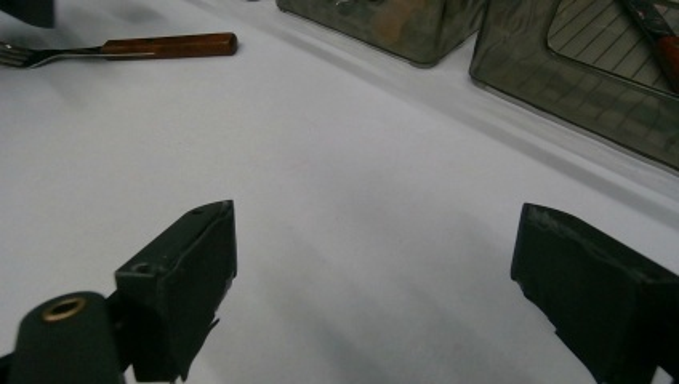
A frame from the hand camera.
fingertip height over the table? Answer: 3.0 centimeters
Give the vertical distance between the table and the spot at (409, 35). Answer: 1.7 centimeters
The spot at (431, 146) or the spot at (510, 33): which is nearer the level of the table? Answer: the spot at (431, 146)
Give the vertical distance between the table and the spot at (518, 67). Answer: 1.9 centimeters
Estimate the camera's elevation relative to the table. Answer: 12.5 centimeters
